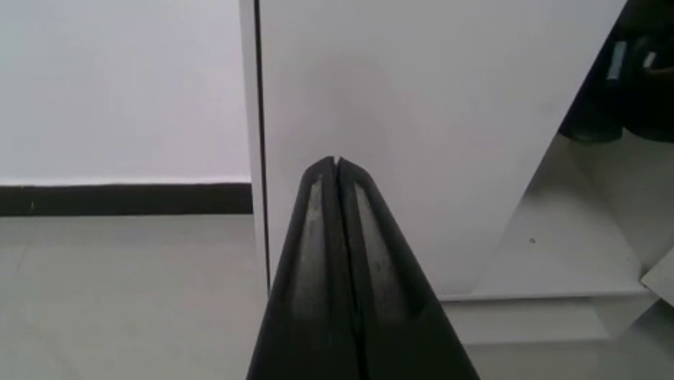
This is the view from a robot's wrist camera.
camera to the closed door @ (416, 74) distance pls 268 millimeters
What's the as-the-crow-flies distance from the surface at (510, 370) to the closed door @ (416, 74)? 410 millimeters
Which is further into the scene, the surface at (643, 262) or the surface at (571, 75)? The surface at (643, 262)
